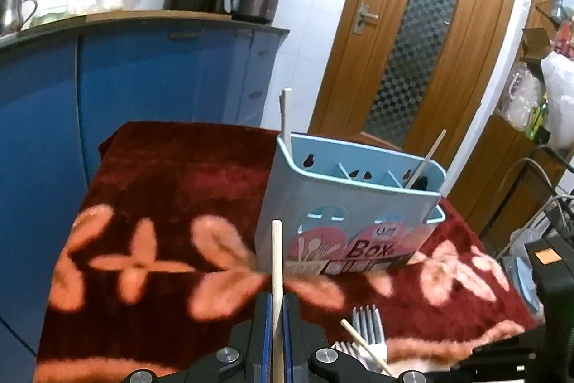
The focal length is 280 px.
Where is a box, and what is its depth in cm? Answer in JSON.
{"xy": [332, 207], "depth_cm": 20.5}
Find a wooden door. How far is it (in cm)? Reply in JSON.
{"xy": [418, 35], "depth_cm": 106.3}
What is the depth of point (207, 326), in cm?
19.7
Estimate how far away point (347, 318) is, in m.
0.227
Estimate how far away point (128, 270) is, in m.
0.218
